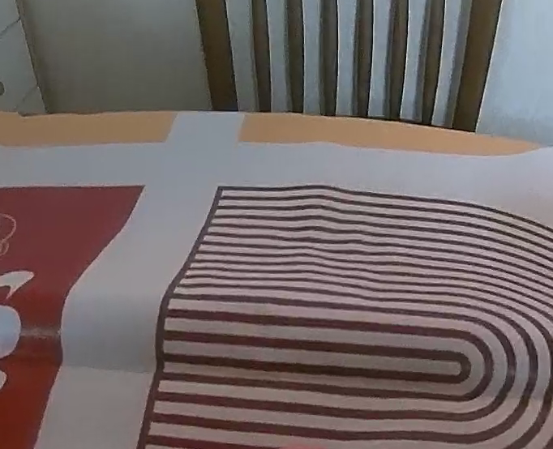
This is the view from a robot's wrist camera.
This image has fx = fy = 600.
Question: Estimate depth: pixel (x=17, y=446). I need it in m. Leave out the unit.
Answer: 0.176

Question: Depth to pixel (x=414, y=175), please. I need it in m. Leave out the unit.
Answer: 0.287

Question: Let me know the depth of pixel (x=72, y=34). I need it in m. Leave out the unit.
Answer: 0.960

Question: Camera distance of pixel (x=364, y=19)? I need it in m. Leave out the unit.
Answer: 0.894

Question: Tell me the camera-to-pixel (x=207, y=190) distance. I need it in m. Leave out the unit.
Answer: 0.282

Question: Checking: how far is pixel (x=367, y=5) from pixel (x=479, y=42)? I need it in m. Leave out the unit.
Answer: 0.175

